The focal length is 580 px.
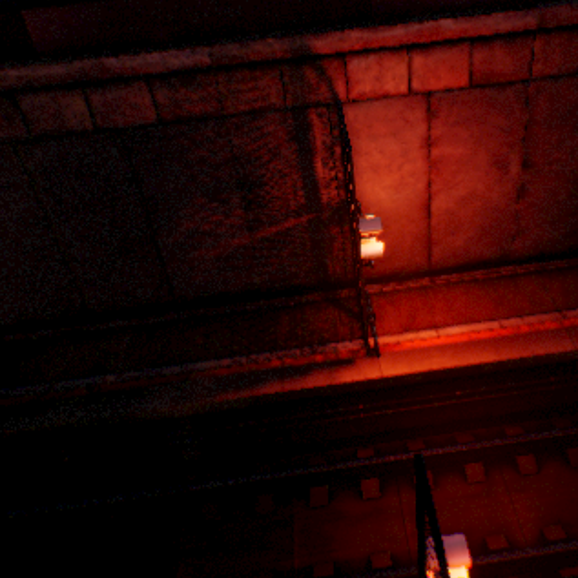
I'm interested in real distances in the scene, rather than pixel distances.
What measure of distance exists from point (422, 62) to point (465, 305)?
18.5 feet

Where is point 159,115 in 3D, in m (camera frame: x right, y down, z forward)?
(-2.43, -3.33, 11.05)

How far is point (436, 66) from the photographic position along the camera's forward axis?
1037 centimetres

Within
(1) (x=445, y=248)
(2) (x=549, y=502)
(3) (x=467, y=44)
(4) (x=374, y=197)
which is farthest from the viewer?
(1) (x=445, y=248)

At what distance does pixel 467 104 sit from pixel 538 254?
4.58m

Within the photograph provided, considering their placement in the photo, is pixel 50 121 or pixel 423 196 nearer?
pixel 50 121

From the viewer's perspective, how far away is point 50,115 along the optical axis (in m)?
11.0

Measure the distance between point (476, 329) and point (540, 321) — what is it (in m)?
1.41

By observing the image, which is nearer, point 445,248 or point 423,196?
point 423,196

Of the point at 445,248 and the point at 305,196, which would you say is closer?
the point at 305,196

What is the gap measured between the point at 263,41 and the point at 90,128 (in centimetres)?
376

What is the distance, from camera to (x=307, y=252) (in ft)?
43.8

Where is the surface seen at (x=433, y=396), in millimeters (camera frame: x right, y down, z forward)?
(3040, 2169, 12357)

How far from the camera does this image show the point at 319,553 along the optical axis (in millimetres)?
11118

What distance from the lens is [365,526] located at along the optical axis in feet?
37.1

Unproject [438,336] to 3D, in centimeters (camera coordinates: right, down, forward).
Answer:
(326, 97, 1262)

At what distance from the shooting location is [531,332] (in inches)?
483

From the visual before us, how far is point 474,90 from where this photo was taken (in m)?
10.7

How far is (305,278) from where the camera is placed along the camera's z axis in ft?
45.4

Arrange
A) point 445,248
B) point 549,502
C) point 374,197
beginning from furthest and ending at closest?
point 445,248, point 374,197, point 549,502

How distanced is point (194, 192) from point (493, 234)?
22.3ft

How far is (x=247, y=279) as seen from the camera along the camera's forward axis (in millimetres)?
13841

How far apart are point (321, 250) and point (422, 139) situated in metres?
3.46
